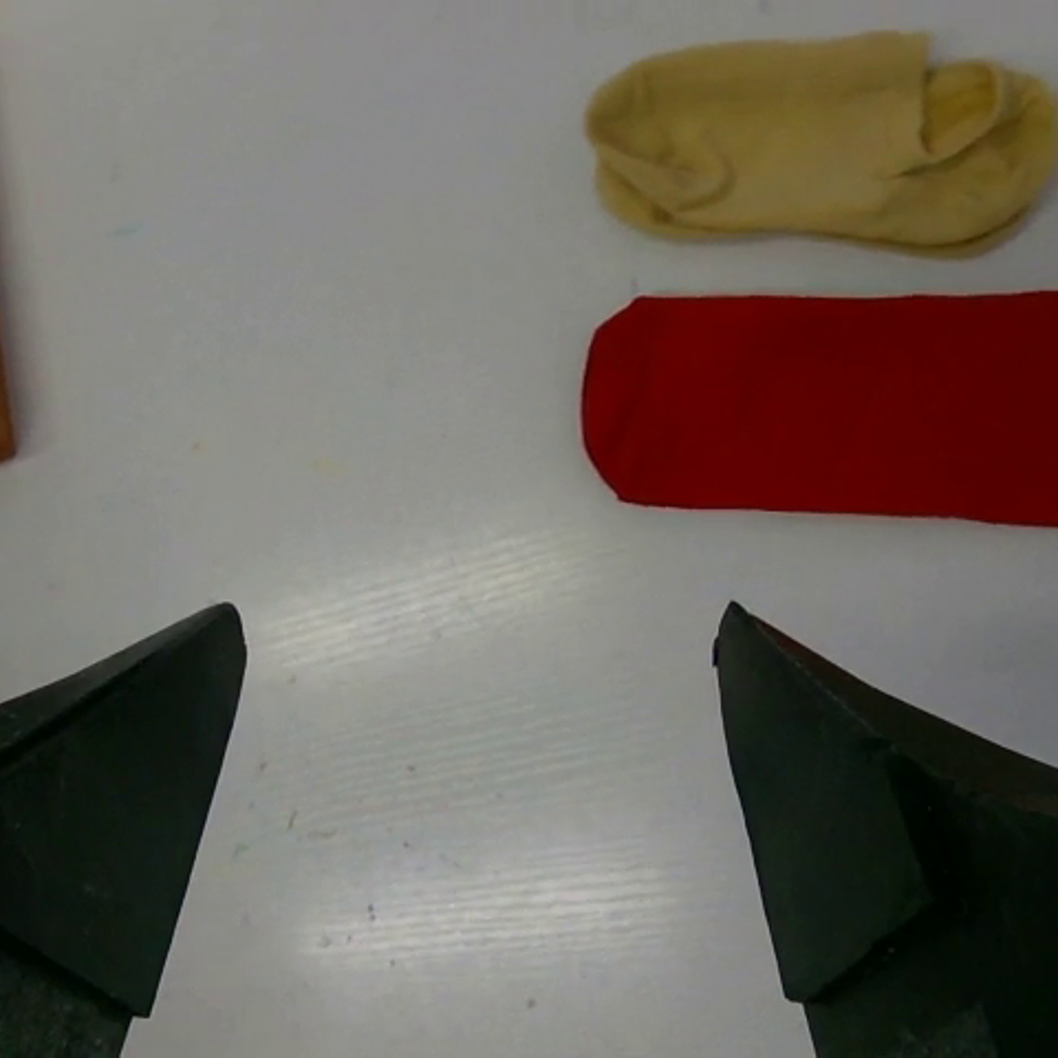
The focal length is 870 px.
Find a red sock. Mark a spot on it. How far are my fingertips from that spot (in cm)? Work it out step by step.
Where the fingertips would meet: at (475, 632), depth ≈ 14.9 cm
Red sock: at (1021, 408), depth ≈ 29.0 cm
Ahead = object depth - fingertip depth = 29.0 - 14.9 = 14.1 cm
Right of the fingertips ≈ 17.9 cm
Down from the fingertips ≈ -5.7 cm
Straight-line distance = √(ahead² + right² + down²) = √(14.1² + 17.9² + (-5.7)²) = 23.5 cm
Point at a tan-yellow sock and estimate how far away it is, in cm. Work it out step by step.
Pixel: (821, 137)
Edge pixels: (586, 122), (1057, 151)
Span in the image = √((1057 - 586)² + (151 - 122)²) = 472 px
Actual span ≈ 16.1 cm
Distance from the camera = focal length × actual span / span in the image = 870 × 16.1 / 472 = 29.7 cm
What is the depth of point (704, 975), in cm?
31.7
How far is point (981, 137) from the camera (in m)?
0.292
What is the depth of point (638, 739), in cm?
33.1
